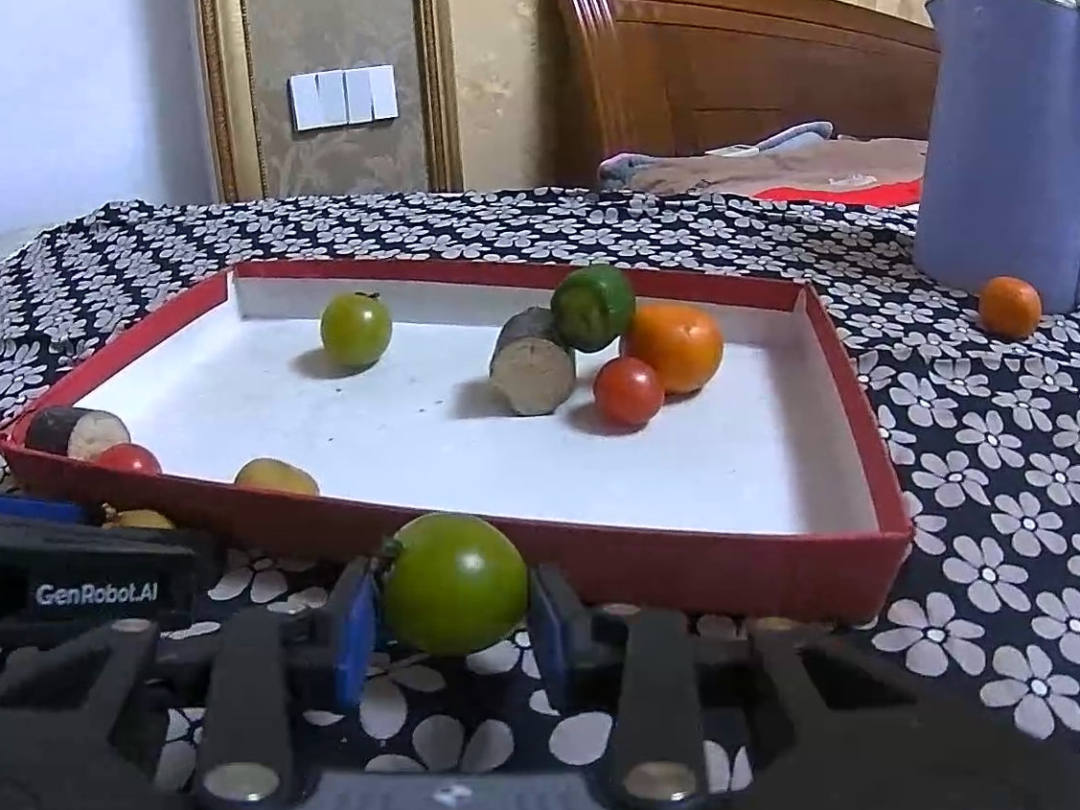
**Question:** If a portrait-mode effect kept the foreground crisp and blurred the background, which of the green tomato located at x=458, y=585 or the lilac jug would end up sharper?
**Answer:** the green tomato

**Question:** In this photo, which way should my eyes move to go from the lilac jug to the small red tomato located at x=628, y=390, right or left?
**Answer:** left

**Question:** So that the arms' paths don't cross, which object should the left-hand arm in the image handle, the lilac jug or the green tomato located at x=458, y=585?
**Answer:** the green tomato

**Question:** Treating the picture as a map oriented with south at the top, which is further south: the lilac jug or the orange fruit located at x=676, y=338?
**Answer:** the lilac jug

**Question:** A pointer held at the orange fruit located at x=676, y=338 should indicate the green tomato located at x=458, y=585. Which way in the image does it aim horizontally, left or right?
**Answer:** left

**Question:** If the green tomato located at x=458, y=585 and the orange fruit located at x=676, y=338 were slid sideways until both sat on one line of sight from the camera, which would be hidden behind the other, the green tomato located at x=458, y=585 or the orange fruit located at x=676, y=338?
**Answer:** the orange fruit

